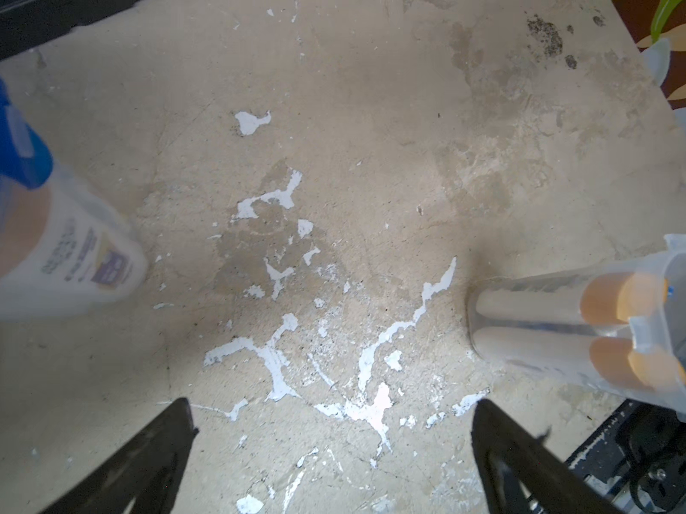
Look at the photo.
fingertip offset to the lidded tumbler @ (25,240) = Left 10.8cm, then up 4.6cm, then forward 3.0cm.
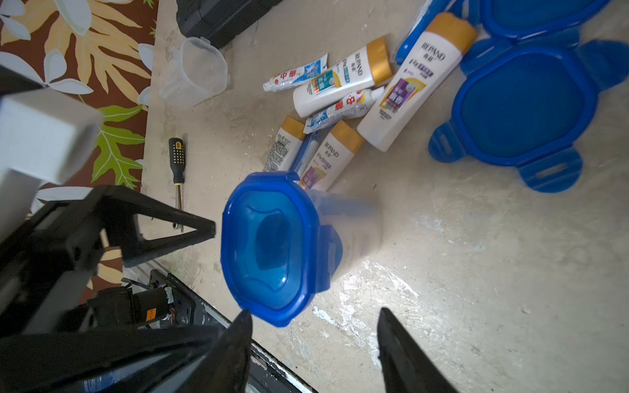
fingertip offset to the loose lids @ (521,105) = Right 16.3cm, then up 6.9cm, then forward 12.5cm.
